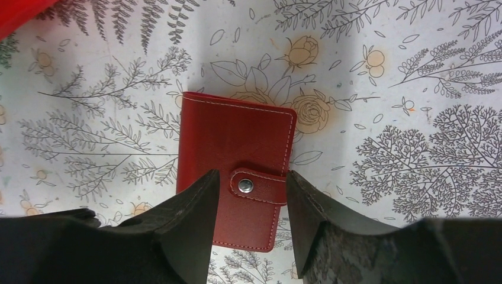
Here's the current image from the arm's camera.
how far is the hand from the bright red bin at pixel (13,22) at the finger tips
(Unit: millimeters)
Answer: 162 millimeters
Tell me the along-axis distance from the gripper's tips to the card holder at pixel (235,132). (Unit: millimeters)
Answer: 26 millimeters
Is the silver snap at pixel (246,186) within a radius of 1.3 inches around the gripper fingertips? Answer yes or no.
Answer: yes
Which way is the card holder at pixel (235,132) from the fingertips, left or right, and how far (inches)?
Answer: 0.4 inches to the left
